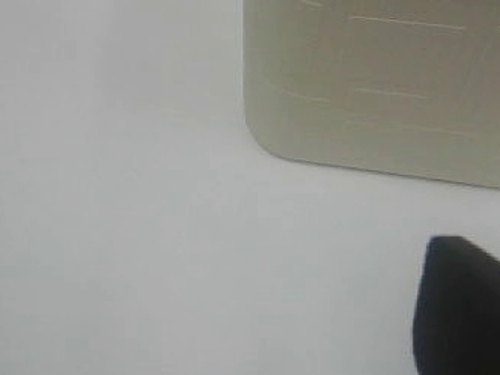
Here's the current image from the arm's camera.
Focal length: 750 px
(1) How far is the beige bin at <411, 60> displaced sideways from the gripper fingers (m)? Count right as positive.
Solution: 0.103
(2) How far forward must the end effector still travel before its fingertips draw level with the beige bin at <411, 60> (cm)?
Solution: 20.8
